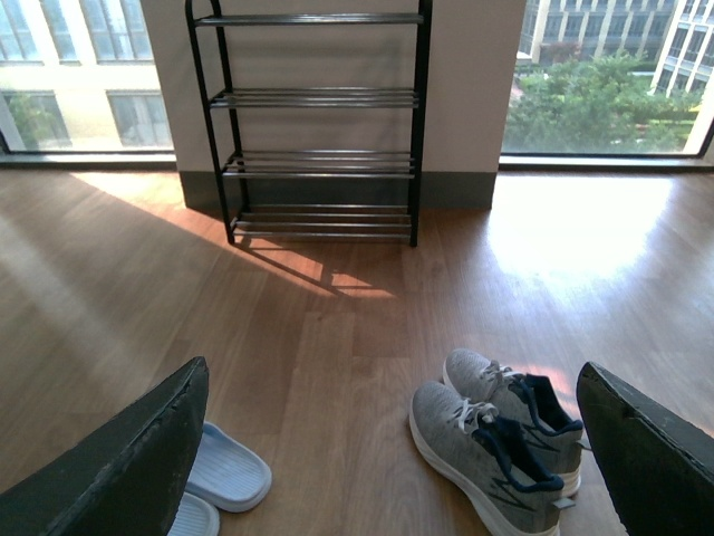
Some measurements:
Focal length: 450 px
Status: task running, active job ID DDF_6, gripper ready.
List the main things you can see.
Rack, sneakers, slippers, windows, floor, gripper fingers
How far away does the sneakers located at x=491, y=441 sit from the point where this was shot, in centimeters? A rough figure will do. Number only.
54
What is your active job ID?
DDF_6
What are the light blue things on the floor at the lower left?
A pair of slippers
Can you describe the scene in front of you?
I see a room with a wood-look floor and large windows on both sides, with buildings and greenery outside. An empty black metal rack stands against the wall between the windows. Closer to me are a pair of grey sneakers on the right and a pair of light blue slippers on the left, partly hidden by a gripper finger.
